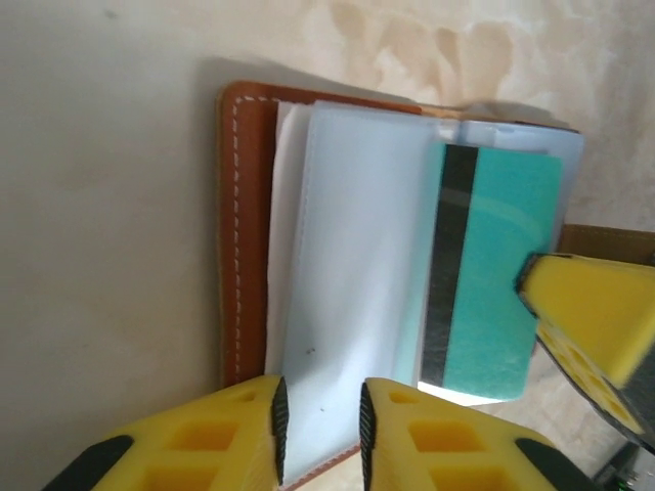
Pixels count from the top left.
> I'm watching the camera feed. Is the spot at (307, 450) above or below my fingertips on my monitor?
below
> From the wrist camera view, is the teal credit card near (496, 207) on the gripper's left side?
no
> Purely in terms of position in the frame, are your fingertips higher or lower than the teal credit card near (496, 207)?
lower
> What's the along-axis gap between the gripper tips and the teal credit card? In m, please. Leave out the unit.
0.049
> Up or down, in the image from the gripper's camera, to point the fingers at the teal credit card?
up
